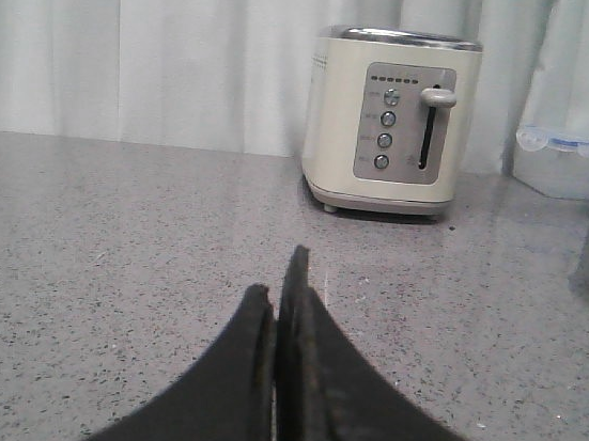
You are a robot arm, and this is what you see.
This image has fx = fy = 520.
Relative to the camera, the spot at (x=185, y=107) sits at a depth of 74.0 cm.
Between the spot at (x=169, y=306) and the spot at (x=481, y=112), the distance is 58.5 cm.
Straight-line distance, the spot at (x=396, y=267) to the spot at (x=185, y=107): 44.2 cm.
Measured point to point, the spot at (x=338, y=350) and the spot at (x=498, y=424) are 20.5 cm apart.
